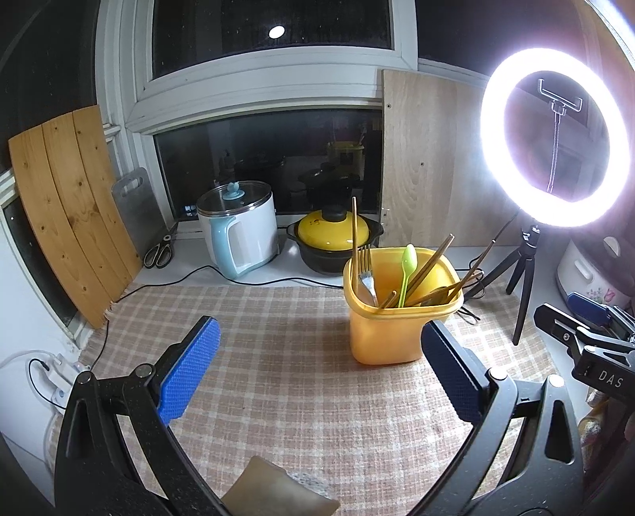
**Question:** Which of the spot at <241, 454> and the spot at <486, 239> is the camera farther from?
**Answer:** The spot at <486, 239> is more distant.

**Question:** Range to the spot at <260, 346>?
**Answer:** It's about 35.6 cm away.

**Question:** Compute the norm of the vector from the spot at <212, 384> to the spot at <260, 346>.
**Answer:** 10.0 cm

**Question:** which is deeper the spot at <272, 371> or the spot at <372, 135>
**Answer:** The spot at <372, 135> is deeper.

**Question:** How much distance separates the camera from the spot at <445, 187>?
**Answer:** I'd estimate 49.0 cm.

**Question:** Based on this photo, what's the distance between the spot at <486, 239> and the spot at <241, 454>?
**Answer:** Best guess: 70.4 cm.

**Question:** What's the z-distance of the spot at <212, 384> from the camera?
**Answer:** Somewhere near 29.6 cm.

**Question:** How distant is the spot at <272, 371> from the spot at <372, 135>?
**Answer:** 54.1 cm or so.

